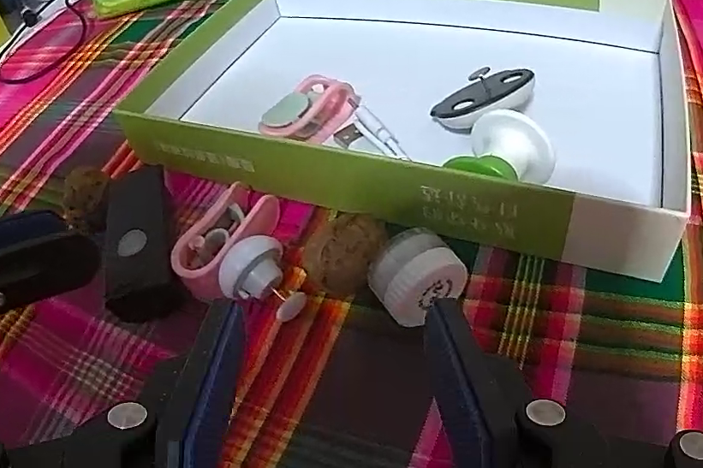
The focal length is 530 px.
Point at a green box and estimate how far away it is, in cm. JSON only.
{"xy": [402, 33], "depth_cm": 29.2}
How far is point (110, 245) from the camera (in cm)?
19.1
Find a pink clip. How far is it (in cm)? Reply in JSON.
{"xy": [197, 257], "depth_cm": 19.4}
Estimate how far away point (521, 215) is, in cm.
16.2
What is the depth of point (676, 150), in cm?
16.3
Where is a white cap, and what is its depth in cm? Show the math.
Position in the image: (416, 269)
Edge pixels: (382, 302), (450, 249)
Size in the image = sqrt((450 - 382)^2 + (302 - 249)^2) = 86 px
Actual size ≈ 2.6 cm
Distance = focal length * actual size / size in the image = 530 * 2.6 / 86 = 16.0 cm
